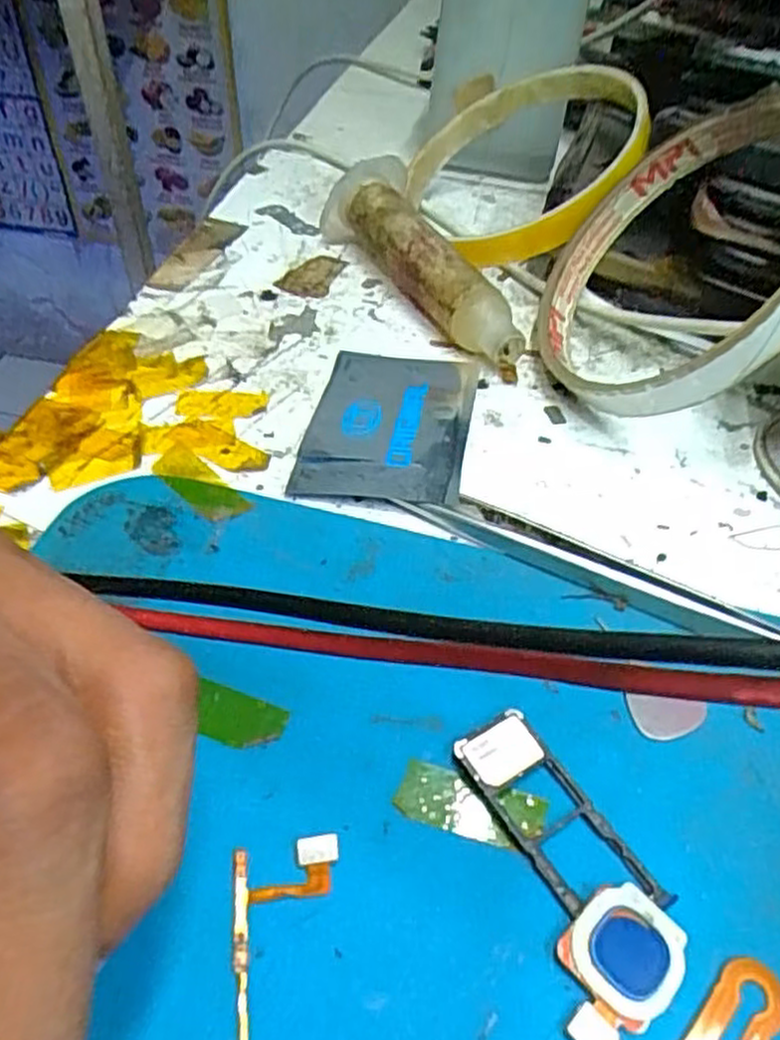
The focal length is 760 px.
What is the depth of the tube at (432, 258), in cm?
22.7
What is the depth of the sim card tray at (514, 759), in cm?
12.4
